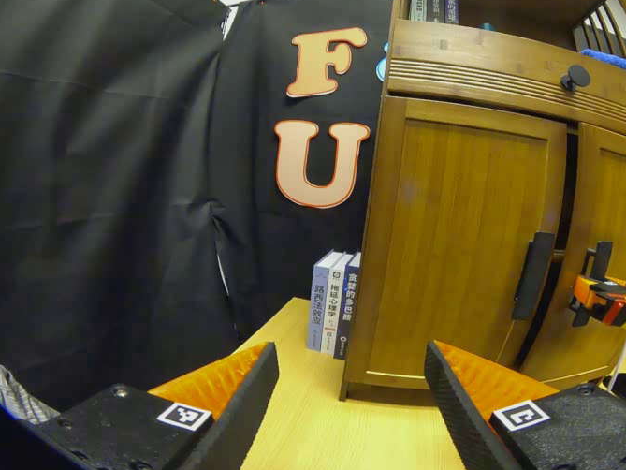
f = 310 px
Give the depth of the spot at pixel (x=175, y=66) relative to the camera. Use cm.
71.5 cm
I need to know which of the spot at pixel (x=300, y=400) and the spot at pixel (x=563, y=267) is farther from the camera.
The spot at pixel (x=300, y=400)
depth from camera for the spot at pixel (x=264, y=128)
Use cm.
94.5 cm
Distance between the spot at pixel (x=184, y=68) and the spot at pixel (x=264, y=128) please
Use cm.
36.8 cm
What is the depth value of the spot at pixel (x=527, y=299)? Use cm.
30.8 cm
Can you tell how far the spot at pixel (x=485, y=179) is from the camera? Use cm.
32.9 cm
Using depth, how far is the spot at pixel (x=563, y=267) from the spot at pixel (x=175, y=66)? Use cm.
108.4 cm
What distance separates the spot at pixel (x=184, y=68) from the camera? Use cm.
75.5 cm
